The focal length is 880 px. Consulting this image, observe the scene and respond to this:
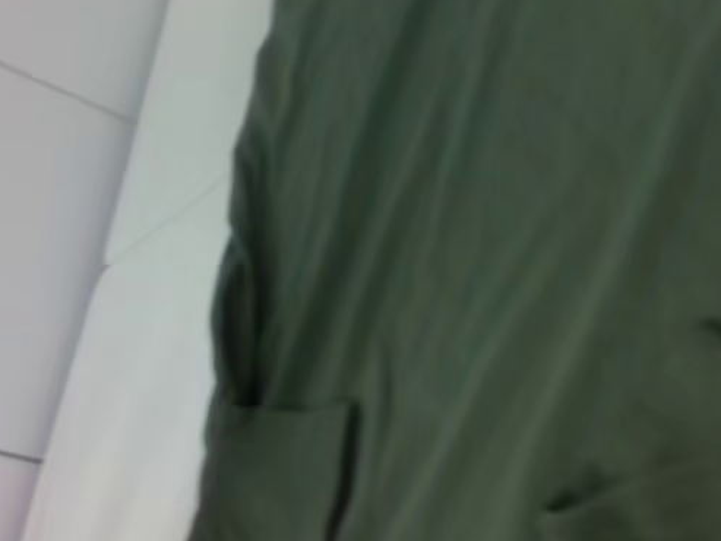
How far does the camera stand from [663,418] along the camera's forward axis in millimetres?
273

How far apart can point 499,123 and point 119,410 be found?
0.45 m

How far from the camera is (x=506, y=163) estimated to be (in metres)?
0.38

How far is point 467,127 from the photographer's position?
1.365ft

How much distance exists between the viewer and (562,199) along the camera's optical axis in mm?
344

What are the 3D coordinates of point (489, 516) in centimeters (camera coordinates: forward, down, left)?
(32.4, 8.9, -4.7)

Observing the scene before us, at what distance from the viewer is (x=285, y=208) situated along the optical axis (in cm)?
56.5

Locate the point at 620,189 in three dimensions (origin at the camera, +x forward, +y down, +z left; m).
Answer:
(0.319, -0.029, -0.094)

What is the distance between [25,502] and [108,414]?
0.23 meters

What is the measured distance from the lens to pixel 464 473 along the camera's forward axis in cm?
34.3

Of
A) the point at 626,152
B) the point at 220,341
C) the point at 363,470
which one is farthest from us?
the point at 220,341

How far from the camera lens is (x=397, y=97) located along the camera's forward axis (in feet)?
1.57

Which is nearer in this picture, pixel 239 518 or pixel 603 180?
pixel 603 180

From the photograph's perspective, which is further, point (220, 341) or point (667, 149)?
point (220, 341)

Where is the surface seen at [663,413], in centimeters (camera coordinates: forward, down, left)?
(27.4, 4.4, -9.3)

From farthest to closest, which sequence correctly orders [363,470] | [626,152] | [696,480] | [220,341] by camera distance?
[220,341]
[363,470]
[626,152]
[696,480]

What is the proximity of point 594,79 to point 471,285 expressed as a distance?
98mm

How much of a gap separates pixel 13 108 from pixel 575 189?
76.7cm

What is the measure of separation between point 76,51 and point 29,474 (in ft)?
1.50

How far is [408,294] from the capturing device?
414 millimetres

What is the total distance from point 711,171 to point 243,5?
588mm

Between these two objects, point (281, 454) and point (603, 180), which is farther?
point (281, 454)

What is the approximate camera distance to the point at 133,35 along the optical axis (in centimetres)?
102.9
